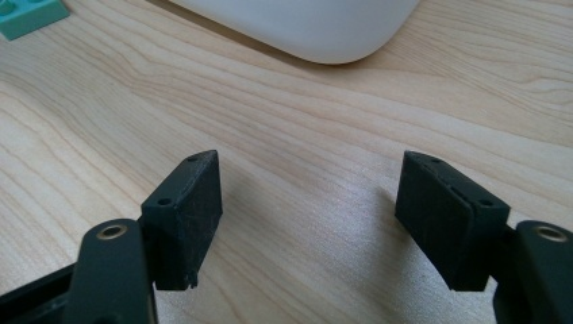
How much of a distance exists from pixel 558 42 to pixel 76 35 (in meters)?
0.246

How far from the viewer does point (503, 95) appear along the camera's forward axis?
0.432ft

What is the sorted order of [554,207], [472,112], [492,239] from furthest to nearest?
[472,112] → [554,207] → [492,239]

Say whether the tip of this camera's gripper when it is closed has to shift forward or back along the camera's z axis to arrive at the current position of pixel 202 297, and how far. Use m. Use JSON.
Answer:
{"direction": "back", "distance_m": 0.021}

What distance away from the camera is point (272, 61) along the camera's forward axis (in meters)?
0.141

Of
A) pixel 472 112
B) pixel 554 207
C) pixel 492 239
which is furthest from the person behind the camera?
pixel 472 112

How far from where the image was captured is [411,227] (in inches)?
3.36

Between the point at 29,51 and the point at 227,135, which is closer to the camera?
the point at 227,135

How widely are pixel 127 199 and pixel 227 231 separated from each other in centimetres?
4.0

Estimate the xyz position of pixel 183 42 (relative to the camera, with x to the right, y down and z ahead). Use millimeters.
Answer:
(-52, -60, 148)

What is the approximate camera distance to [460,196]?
0.217 feet

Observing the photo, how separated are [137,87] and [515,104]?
0.558 feet

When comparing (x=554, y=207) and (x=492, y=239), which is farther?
(x=554, y=207)

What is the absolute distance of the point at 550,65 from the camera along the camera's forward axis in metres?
0.141

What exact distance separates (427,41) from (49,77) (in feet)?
0.605

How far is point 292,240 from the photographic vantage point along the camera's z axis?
3.94 inches

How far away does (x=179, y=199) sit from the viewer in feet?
0.209

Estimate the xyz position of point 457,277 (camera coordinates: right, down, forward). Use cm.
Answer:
(3.9, 2.6, 6.5)

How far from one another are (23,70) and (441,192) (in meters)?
0.182

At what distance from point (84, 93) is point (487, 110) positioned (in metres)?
0.179

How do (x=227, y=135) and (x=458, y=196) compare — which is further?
(x=227, y=135)

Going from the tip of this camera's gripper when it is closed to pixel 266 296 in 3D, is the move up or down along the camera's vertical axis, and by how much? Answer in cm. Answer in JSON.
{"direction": "down", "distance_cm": 3.6}

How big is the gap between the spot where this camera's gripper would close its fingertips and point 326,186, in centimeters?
0.7

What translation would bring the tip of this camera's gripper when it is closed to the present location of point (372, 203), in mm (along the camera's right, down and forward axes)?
(23, 9, -6)

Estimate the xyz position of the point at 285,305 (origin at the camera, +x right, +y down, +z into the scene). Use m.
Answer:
(0.000, 0.045, 0.091)

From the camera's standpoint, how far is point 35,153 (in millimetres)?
116

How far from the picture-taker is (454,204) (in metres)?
0.066
